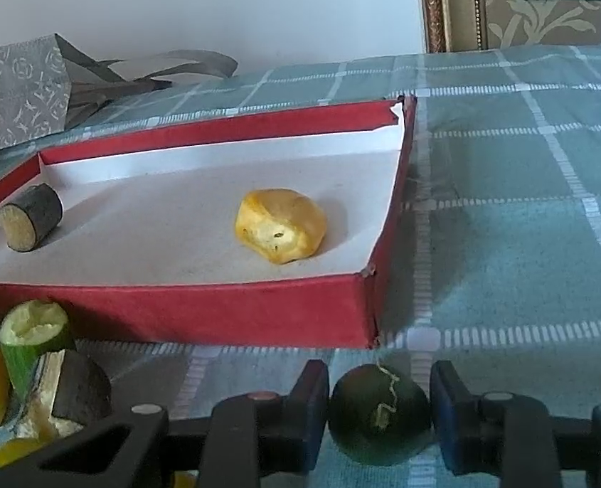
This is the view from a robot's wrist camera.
- What depth would a depth sensor at the camera report for the dark green fruit at pixel column 377, row 420 (cm)? Number only.
= 11.5
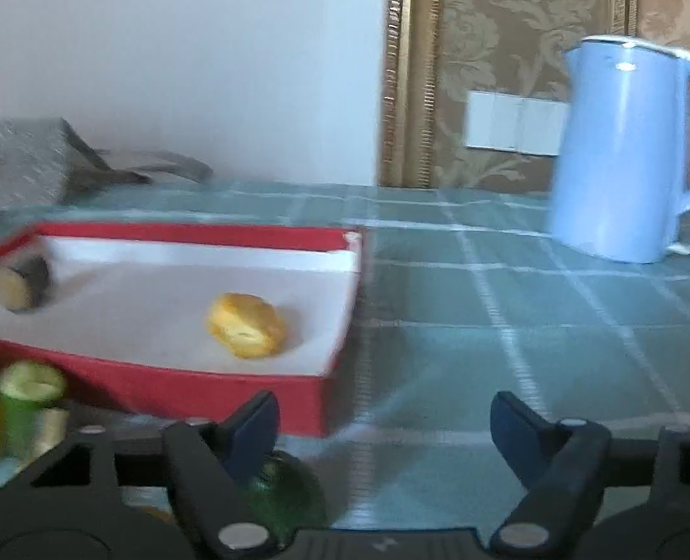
- What depth would a depth sensor at the camera report for the spot at pixel column 285, row 30 (cm)? Number only.
= 73.1
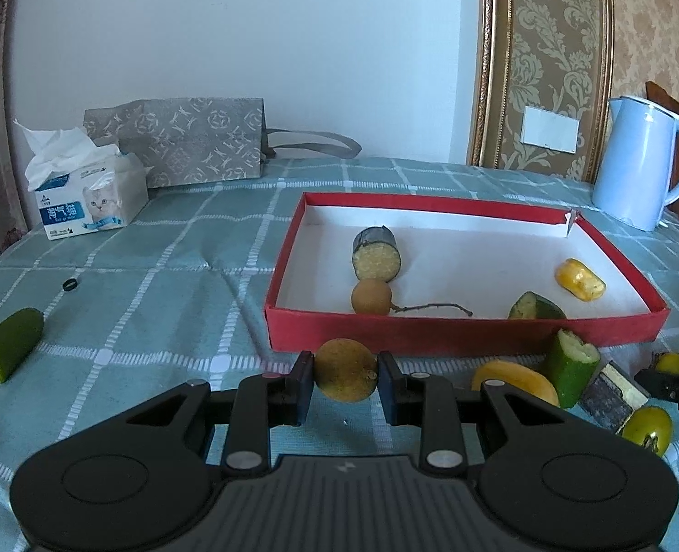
- What depth would a depth sensor at the camera report for the round brownish-yellow fruit at pixel column 344, row 369 (cm)? Number only.
= 13.6
